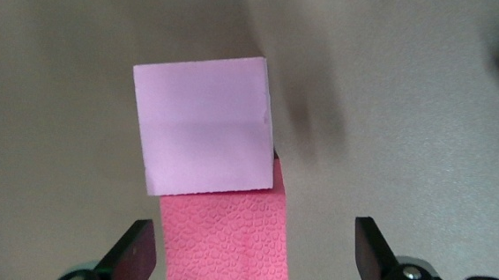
TCP-closest the red block at [226, 246] or the pink block at [205, 124]:
red block
